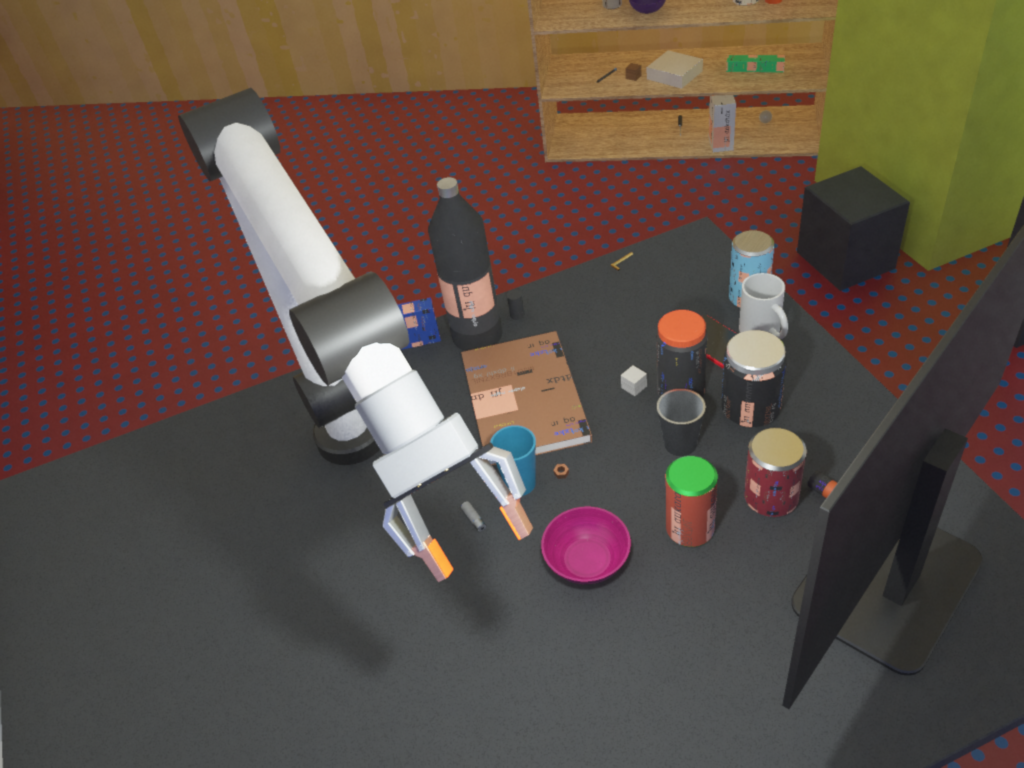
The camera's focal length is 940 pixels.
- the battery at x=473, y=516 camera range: 1.34 meters
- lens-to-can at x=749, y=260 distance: 1.51 meters
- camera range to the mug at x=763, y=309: 1.49 meters
